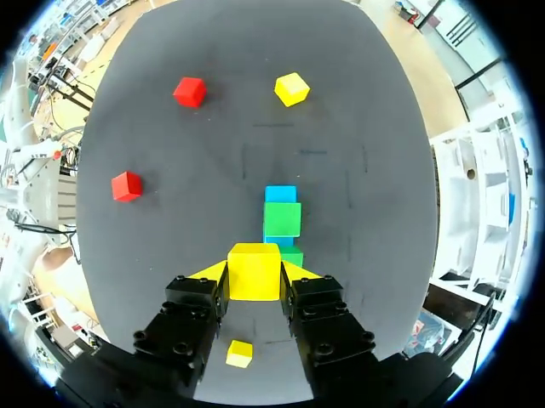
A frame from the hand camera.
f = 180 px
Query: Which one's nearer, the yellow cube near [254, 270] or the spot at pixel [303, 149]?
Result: the yellow cube near [254, 270]
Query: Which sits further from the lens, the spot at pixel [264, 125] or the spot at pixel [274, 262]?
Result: the spot at pixel [264, 125]
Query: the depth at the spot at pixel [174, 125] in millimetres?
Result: around 212 mm
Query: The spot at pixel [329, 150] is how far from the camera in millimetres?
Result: around 212 mm
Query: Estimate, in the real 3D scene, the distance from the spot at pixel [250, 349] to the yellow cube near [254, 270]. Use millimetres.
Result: around 198 mm
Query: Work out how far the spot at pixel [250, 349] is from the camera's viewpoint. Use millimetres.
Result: around 186 mm
